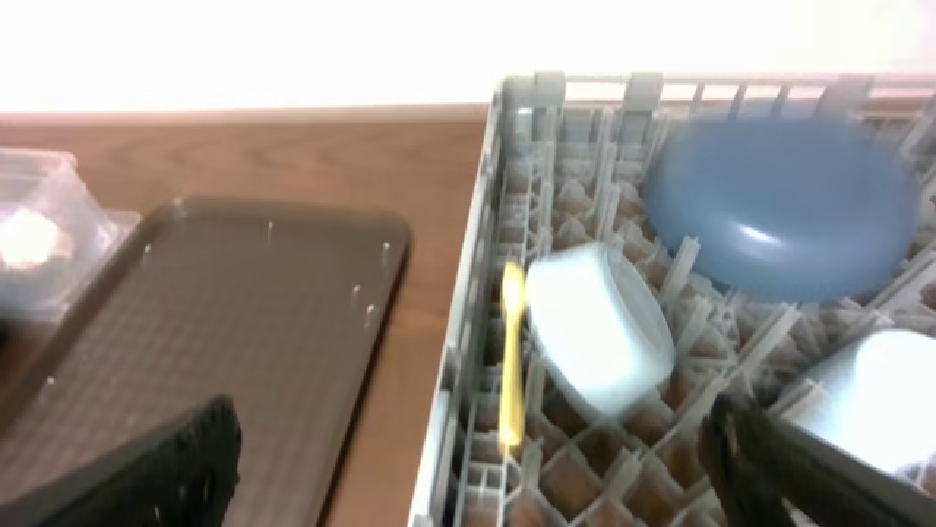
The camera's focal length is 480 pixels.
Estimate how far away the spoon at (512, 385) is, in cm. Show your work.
Real span ≈ 15.7 cm
Endpoints: (511, 456), (515, 262)
Apparent span = √((515 - 511)² + (456 - 262)²) = 194 px
Distance from the camera = focal length × real span / apparent span = 480 × 15.7 / 194 = 38.8 cm
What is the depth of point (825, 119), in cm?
37.6
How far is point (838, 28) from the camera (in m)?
0.509
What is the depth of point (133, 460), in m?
0.067
